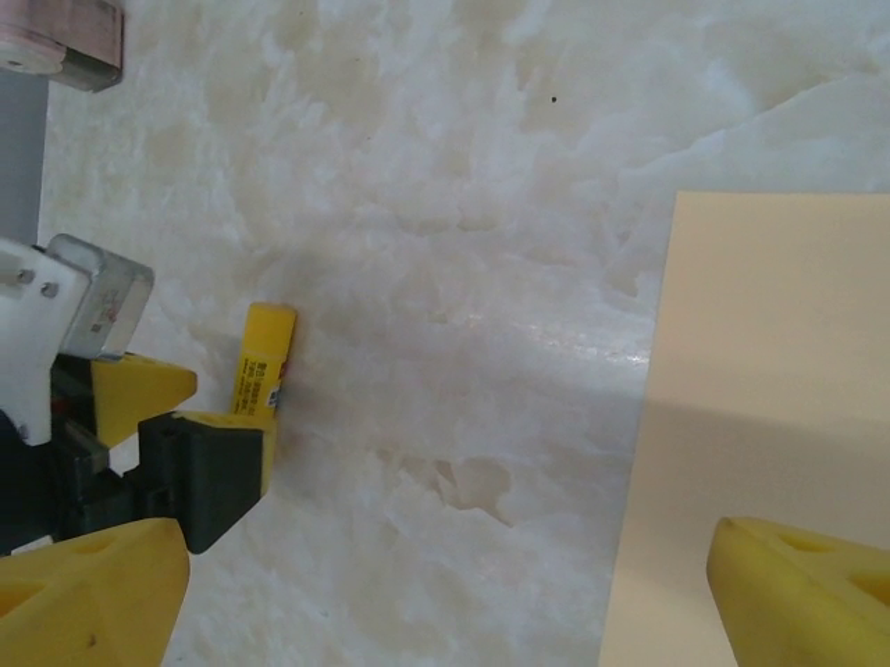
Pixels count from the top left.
Lateral offset direction of the glue stick at (267, 355) relative to the TCP: left or right?
Answer: left
Moving forward 100 mm along where it's aimed, does the hand stay short of the glue stick at (267, 355)? Write 1 for yes and 0 for no.
Answer: 1
